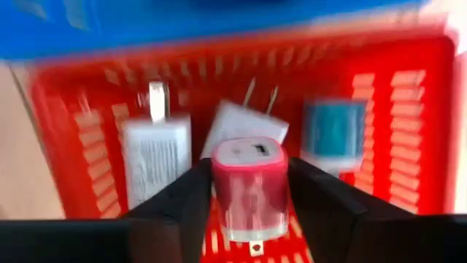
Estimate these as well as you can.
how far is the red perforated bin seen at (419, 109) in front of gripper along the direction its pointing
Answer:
0.5 centimeters
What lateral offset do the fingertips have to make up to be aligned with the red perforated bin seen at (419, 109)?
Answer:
7.3 centimeters right
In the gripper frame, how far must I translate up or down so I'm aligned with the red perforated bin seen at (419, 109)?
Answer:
2.7 centimeters up
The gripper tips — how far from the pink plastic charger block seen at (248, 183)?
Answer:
2.0 centimeters
